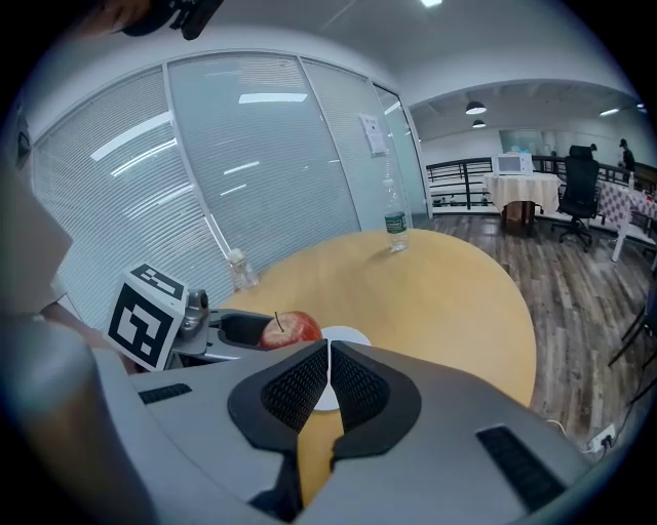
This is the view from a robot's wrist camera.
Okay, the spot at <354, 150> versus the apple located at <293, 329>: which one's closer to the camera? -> the apple located at <293, 329>
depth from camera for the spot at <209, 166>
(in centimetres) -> 64 centimetres
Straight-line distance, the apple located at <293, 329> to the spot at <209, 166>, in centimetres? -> 98 centimetres
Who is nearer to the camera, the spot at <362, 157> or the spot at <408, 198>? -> the spot at <362, 157>
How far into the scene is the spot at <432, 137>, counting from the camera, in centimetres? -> 285 centimetres
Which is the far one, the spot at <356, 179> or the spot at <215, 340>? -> the spot at <356, 179>
